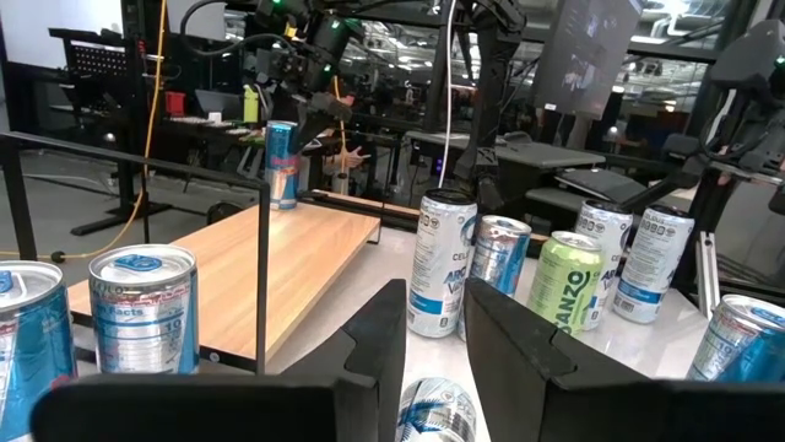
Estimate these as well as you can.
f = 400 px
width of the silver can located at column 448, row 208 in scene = 54 millimetres.
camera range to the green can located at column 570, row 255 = 422 millimetres.
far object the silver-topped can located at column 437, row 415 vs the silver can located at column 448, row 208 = The silver can.
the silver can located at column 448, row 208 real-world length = 156 millimetres.
